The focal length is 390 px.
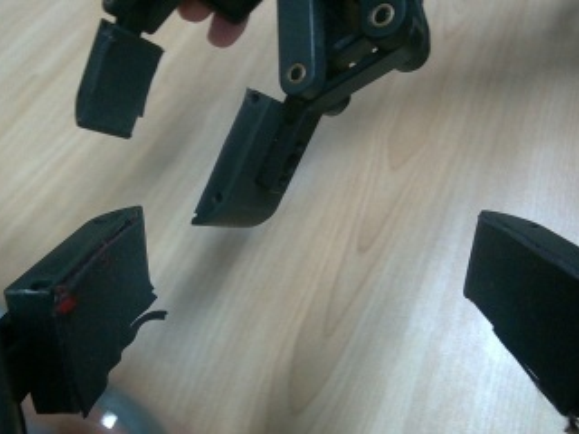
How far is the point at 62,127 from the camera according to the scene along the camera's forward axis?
0.273 metres

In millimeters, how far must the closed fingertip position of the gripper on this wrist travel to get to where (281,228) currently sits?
113

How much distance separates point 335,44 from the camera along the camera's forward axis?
96 millimetres

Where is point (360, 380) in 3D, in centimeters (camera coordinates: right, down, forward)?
(3.4, 7.7, 18.7)

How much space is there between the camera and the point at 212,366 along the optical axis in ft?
0.630

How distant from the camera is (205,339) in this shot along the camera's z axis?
0.651 feet

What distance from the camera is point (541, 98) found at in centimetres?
26.5

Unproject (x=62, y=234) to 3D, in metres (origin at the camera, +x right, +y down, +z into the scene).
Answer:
(-0.138, 0.010, 0.231)

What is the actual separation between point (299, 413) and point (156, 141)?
0.617 ft

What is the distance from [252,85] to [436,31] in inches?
5.77

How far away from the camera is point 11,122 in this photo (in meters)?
0.278

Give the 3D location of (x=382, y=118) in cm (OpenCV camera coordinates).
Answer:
(6.1, -6.5, 26.3)

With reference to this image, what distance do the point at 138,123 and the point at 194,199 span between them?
8.0 cm

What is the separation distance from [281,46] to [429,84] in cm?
20.8

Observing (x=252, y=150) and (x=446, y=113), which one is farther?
(x=446, y=113)

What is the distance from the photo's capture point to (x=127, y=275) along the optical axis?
72mm

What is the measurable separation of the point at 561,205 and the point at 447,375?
120mm

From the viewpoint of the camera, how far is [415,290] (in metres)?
0.207

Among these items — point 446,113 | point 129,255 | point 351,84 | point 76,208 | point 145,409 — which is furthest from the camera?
point 446,113

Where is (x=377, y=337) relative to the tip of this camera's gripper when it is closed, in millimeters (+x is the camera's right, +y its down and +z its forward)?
(39, 52, 82)

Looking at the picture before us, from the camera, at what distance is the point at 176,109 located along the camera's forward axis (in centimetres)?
27.5

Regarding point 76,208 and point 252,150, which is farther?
point 76,208

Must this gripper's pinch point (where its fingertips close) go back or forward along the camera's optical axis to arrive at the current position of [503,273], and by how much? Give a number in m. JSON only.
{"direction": "back", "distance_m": 0.027}

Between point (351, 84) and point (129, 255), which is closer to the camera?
point (129, 255)

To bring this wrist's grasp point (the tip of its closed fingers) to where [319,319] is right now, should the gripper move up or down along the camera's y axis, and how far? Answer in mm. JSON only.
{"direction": "down", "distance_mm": 45}

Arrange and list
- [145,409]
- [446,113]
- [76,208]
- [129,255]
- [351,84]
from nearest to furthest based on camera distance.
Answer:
1. [129,255]
2. [351,84]
3. [145,409]
4. [76,208]
5. [446,113]

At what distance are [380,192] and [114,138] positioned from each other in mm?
181
